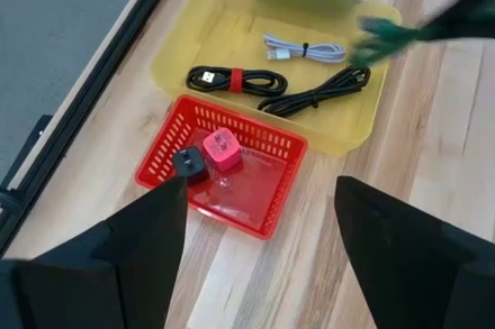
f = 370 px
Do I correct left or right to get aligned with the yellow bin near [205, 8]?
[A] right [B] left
[B]
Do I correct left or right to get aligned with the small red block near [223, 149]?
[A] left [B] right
[A]
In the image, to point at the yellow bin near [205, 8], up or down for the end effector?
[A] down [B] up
[B]
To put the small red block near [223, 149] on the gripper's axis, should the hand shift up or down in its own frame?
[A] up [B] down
[B]
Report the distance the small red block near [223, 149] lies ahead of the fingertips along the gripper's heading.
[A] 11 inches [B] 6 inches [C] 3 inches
[A]
